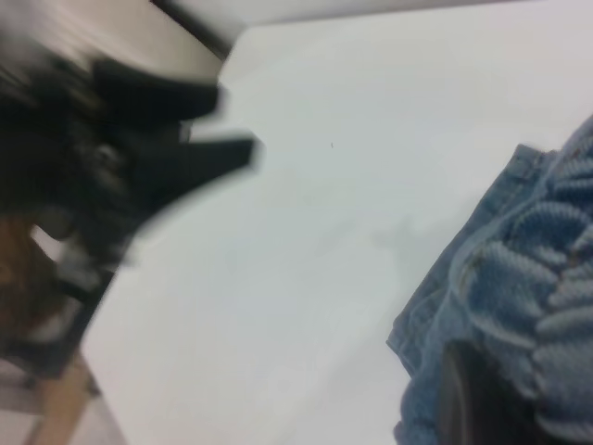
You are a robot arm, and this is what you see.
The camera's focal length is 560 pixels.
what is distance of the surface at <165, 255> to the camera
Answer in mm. 884 mm
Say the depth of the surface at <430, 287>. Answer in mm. 476 mm
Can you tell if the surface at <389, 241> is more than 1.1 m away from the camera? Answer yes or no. no
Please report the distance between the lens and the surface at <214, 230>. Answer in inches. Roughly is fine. 32 in
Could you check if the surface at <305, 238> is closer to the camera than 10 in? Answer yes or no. no
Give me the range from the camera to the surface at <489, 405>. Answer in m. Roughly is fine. 0.10 m
